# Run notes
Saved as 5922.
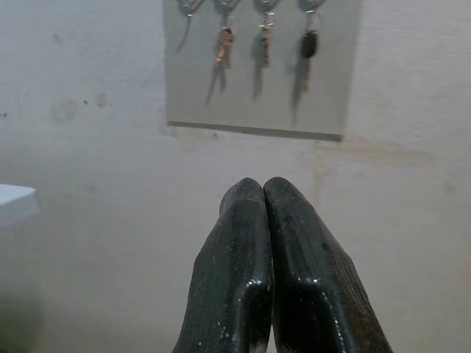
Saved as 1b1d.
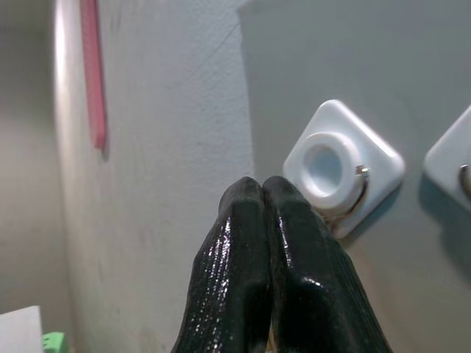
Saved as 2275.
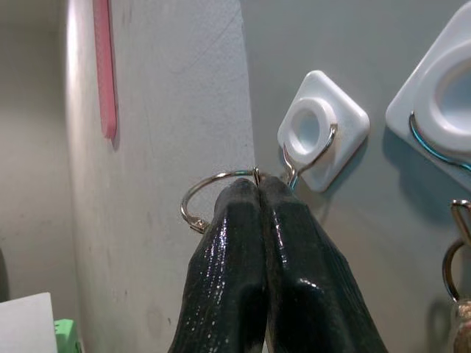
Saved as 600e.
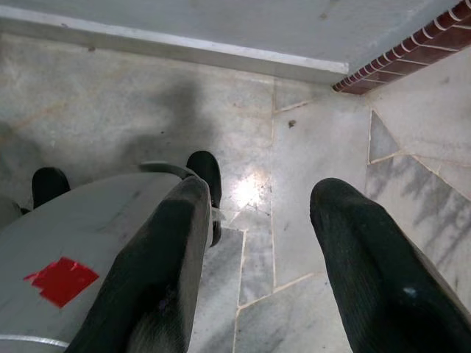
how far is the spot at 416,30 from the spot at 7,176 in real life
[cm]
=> 75.8 centimetres
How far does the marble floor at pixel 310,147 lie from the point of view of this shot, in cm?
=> 62.8 centimetres
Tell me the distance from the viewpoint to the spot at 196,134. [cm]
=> 61.6 centimetres
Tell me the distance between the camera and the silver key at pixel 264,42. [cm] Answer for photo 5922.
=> 41.7 centimetres
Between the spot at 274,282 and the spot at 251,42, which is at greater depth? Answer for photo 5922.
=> The spot at 251,42
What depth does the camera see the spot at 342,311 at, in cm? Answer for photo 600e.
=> 7.7 centimetres
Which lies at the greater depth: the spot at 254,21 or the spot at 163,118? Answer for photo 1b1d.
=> The spot at 163,118
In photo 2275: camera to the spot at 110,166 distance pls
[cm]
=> 58.3 centimetres
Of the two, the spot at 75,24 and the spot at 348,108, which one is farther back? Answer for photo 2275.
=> The spot at 75,24
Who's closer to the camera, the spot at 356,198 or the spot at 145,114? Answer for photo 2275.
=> The spot at 356,198
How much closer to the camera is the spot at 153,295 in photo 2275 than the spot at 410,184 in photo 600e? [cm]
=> 28.0 centimetres
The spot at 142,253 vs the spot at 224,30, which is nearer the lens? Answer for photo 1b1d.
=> The spot at 224,30
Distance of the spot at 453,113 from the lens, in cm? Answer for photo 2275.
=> 7.7 centimetres
